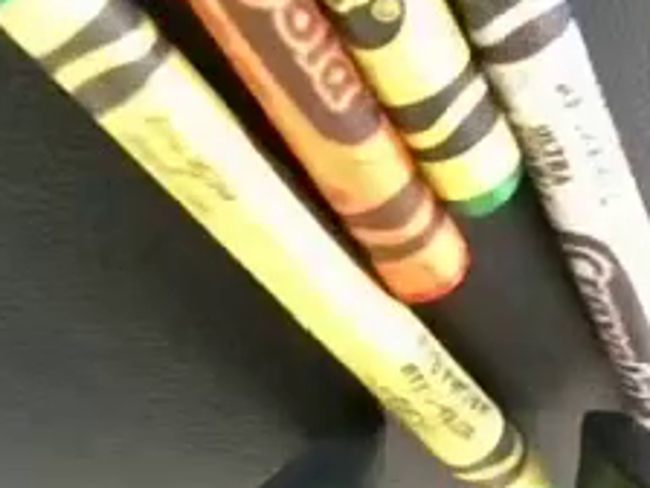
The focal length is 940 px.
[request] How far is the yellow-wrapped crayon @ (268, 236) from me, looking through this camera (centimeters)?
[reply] 8.4 centimeters.
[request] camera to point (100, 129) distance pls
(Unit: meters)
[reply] 0.083 meters.
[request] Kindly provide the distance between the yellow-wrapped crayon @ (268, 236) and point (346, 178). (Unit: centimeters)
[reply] 0.9 centimeters.
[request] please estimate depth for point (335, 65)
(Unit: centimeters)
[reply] 7.5 centimeters.
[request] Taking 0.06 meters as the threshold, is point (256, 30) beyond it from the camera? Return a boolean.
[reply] True
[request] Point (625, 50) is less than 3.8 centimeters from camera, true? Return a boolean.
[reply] False
